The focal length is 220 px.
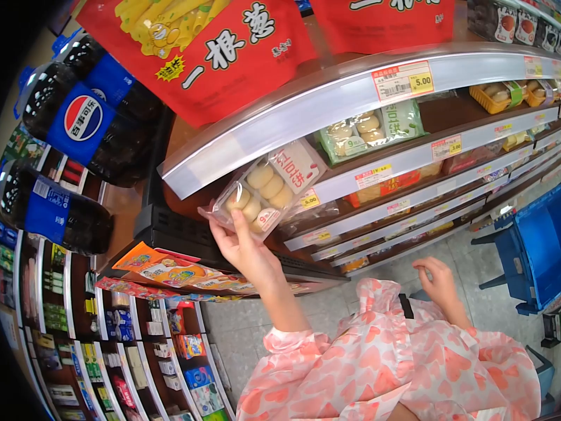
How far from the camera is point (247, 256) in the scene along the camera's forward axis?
273 mm

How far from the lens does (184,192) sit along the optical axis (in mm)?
257

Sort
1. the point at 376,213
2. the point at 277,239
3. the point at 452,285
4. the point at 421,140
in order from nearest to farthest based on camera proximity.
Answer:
1. the point at 421,140
2. the point at 452,285
3. the point at 376,213
4. the point at 277,239

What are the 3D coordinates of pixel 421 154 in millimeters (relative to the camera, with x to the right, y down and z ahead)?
(229, -96, 291)

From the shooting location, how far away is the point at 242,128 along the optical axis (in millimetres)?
204

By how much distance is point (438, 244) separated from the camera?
1.15 metres

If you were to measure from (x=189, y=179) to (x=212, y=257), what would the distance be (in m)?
0.12

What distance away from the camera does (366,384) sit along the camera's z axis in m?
0.17

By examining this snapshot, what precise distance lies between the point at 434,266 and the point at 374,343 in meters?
0.22

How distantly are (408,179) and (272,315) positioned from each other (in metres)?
0.41

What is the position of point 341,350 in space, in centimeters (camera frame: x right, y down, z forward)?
(8.0, 20.4, 25.4)

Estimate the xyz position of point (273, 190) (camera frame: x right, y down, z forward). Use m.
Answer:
(-0.011, -0.029, 0.303)

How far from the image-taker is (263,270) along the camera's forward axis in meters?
0.27

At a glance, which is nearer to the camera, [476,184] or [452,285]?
[452,285]

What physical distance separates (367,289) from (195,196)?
1.596 feet

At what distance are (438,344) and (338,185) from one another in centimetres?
29.8

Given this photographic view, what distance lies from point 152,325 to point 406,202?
1.83 meters

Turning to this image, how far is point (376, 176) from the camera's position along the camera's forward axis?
1.064 feet

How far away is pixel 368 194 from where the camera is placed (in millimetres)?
474

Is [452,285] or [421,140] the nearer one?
[421,140]

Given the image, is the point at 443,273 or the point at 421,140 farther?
the point at 443,273

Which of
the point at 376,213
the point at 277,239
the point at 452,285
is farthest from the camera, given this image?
the point at 277,239

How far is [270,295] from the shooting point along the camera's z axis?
11.17 inches
